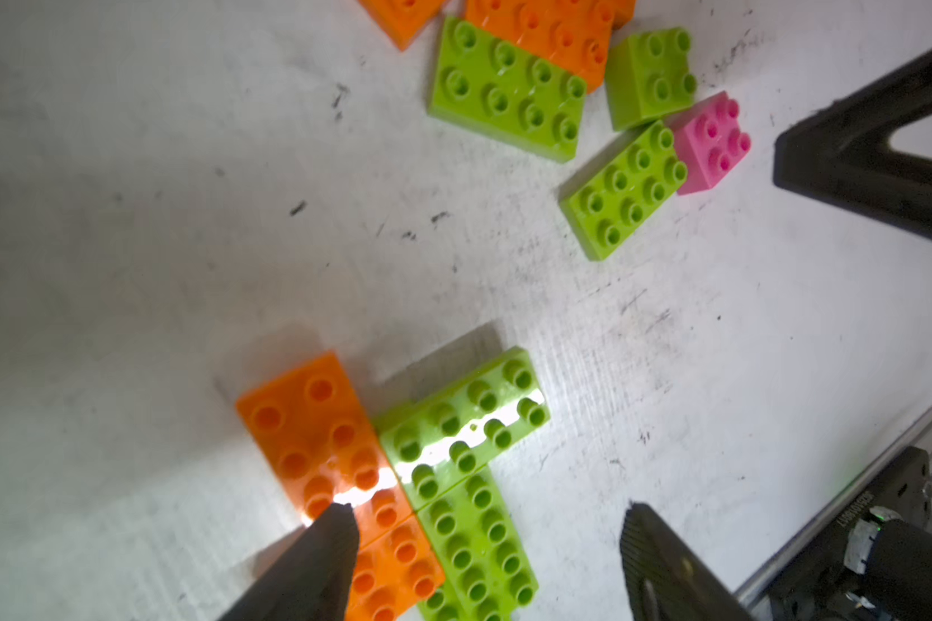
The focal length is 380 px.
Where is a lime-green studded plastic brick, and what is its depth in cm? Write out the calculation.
Location: (501, 91)
Endpoints: (438, 64), (581, 117)
Span in the image = √((581 − 438)² + (117 − 64)²) = 153 px
Actual span ≈ 6.1 cm
Depth = focal length × actual span ÷ span in the image = 380 × 6.1 ÷ 153 = 15.2 cm
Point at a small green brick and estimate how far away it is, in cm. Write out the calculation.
Location: (467, 525)
Endpoints: (445, 573), (518, 537)
Span in the image = √((518 − 445)² + (573 − 537)²) = 81 px
Actual span ≈ 3.2 cm
Depth = focal length × actual span ÷ span in the image = 380 × 3.2 ÷ 81 = 15.0 cm
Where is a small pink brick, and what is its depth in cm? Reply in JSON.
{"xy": [713, 142], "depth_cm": 17.4}
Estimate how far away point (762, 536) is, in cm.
25.1
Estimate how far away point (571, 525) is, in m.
0.19
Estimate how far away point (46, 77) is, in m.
0.10
